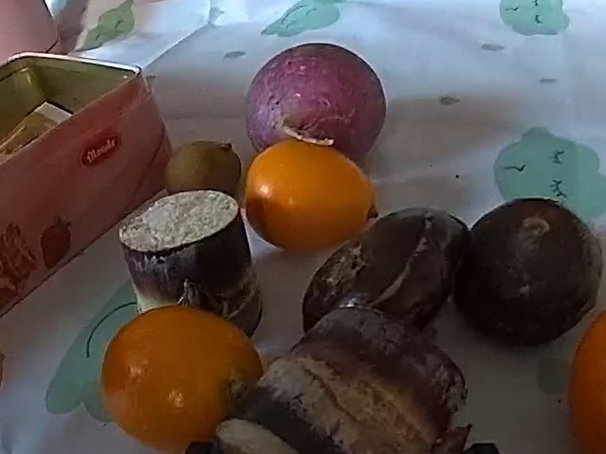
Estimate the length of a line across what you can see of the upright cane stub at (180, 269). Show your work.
Actual size ≈ 3.4 cm
Edge pixels: (130, 281), (250, 254)
Apparent size = sqrt((250 - 130)^2 + (281 - 254)^2) = 123 px
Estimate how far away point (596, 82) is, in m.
0.25
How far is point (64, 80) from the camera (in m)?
0.27
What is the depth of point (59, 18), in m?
0.43
